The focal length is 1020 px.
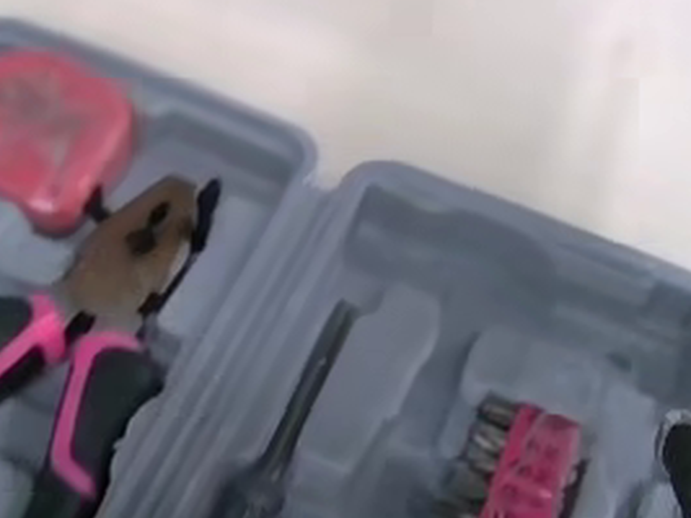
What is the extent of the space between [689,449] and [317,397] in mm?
156

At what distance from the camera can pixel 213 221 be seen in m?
0.283

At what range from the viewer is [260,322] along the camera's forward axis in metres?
0.261

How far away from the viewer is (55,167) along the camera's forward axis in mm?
280

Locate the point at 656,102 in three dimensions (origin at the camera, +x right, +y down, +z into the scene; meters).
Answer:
(0.108, -0.054, 0.376)

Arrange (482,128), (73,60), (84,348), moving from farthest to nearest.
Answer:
(482,128) → (73,60) → (84,348)

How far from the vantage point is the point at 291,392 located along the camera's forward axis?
0.251 metres

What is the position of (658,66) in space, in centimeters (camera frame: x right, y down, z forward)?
(11.3, -6.9, 39.0)

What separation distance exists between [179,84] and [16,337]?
103 millimetres

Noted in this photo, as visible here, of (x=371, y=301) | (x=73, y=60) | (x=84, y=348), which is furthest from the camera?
(x=73, y=60)

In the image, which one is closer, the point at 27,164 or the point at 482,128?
the point at 27,164

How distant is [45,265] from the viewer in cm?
26.6

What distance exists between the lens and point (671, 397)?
0.279m

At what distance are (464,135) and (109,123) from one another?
11.7 cm

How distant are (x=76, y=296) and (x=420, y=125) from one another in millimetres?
137

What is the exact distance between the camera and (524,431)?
25.6 cm

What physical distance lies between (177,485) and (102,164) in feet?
0.340

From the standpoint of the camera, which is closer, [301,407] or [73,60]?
[301,407]

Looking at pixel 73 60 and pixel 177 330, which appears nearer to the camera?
pixel 177 330

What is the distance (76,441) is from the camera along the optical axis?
229 millimetres

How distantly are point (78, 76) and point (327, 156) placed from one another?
3.14 inches

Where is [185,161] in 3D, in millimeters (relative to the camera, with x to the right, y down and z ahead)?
(-47, -29, 301)

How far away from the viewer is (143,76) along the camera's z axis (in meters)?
0.310
